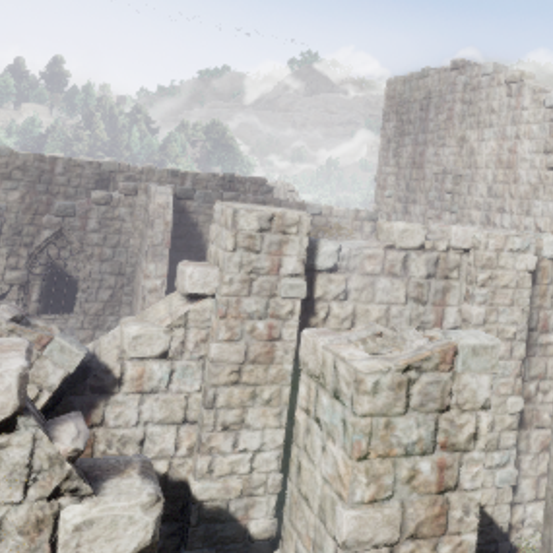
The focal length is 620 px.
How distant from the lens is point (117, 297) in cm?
2388

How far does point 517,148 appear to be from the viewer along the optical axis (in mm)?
18374

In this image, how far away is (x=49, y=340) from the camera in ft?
29.8

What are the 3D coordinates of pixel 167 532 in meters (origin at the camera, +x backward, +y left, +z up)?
(-10.52, 1.45, -3.65)

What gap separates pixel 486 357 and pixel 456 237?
20.4 feet

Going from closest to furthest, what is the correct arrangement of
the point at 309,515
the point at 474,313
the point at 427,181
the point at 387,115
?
the point at 309,515 → the point at 474,313 → the point at 427,181 → the point at 387,115

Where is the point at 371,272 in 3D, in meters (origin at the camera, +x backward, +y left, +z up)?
(-10.85, -1.69, 0.09)

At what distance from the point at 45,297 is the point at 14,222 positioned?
319cm

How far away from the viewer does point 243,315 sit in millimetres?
9934

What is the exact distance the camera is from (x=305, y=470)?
600 cm

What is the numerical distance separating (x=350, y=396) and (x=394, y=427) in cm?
44

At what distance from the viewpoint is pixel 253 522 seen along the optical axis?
34.5 feet

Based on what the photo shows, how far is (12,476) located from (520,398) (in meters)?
9.50

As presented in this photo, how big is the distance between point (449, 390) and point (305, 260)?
502cm

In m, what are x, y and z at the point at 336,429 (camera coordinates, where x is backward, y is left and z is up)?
(-5.42, -0.54, -1.22)

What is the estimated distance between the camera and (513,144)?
18.6 meters

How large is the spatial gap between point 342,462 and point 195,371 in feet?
17.1

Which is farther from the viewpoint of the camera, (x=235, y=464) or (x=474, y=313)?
(x=474, y=313)

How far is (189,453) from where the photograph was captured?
10412 mm

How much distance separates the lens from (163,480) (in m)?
10.4

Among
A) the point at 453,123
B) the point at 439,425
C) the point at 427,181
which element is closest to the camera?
the point at 439,425

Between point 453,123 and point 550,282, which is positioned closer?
point 550,282

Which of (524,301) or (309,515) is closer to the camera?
(309,515)
